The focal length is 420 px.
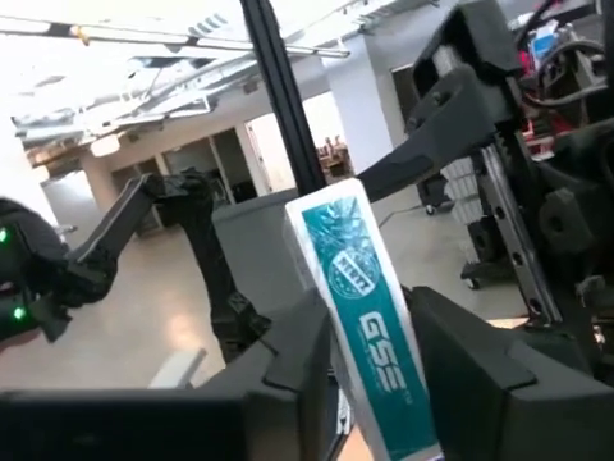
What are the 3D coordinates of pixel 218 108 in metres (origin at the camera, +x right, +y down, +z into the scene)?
(-1.079, -1.496, 5.126)

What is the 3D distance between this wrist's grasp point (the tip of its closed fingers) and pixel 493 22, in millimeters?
132

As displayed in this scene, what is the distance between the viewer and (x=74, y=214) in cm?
504.8

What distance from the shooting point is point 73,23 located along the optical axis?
2621 mm

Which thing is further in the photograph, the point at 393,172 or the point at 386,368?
the point at 393,172

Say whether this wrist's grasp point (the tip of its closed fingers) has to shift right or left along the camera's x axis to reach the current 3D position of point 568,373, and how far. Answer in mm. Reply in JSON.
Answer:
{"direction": "right", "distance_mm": 23}

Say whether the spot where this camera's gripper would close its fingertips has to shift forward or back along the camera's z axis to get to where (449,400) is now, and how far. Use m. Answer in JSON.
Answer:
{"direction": "back", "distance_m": 0.032}

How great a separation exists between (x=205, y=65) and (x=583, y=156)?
17.175 feet

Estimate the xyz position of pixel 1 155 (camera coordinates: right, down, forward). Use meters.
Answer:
(-3.129, -0.769, 4.386)

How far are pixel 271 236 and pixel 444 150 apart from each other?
3.447ft

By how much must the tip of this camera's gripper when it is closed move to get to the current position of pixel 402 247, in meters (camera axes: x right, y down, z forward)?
(0.820, 0.132, 3.455)

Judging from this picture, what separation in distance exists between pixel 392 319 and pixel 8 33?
3.005 m

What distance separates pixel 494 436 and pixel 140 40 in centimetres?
368.2

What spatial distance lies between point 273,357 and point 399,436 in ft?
0.136

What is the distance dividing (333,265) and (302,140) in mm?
508

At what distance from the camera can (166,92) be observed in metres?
5.066

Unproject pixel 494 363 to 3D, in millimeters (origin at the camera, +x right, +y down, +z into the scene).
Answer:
(30, 21, 63)

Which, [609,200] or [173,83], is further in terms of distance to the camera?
[173,83]

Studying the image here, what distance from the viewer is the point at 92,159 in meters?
5.225

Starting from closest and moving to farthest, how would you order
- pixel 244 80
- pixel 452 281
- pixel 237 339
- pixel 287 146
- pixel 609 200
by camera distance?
pixel 609 200, pixel 287 146, pixel 237 339, pixel 452 281, pixel 244 80

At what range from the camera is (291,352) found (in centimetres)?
6.9

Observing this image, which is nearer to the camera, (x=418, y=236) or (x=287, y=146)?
(x=287, y=146)

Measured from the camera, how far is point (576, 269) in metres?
0.160

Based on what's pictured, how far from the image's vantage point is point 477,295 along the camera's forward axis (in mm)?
2391

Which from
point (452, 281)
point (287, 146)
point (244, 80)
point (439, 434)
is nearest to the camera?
point (439, 434)

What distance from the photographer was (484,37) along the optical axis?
16.1 centimetres

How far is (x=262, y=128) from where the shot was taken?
5.051m
